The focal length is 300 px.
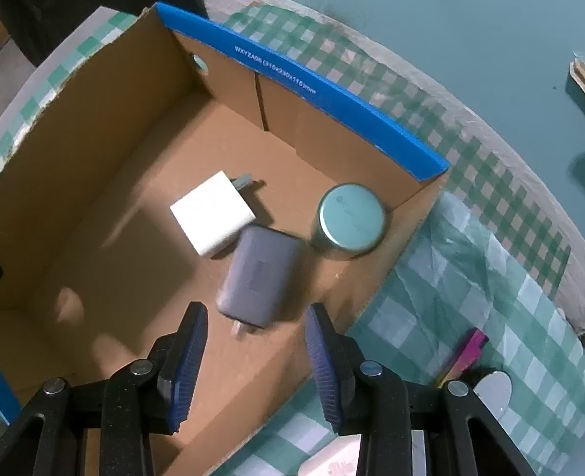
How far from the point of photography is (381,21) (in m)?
0.53

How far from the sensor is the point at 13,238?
0.544ft

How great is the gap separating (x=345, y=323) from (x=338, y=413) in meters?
0.07

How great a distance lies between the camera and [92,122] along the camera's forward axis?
18.2cm

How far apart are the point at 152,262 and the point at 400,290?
0.21 meters

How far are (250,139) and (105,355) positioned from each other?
0.778ft

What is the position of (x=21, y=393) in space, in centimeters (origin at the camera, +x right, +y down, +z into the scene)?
(-20.1, 12.2, 13.4)

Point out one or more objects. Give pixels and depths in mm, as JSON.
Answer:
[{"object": "white charger", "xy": [211, 217], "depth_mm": 213}, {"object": "tin", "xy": [350, 220], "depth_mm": 178}]

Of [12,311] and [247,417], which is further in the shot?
[12,311]

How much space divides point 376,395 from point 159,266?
0.698 ft

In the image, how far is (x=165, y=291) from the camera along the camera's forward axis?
231mm

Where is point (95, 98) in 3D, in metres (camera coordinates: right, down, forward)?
(-0.143, -0.105, 0.170)

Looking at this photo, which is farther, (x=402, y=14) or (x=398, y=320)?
(x=402, y=14)

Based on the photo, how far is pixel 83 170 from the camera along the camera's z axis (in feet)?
0.67

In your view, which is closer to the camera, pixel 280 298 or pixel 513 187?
pixel 280 298

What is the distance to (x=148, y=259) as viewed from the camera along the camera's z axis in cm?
23.4

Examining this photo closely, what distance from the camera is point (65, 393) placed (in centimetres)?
5.5

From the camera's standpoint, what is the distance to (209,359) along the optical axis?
0.22 meters
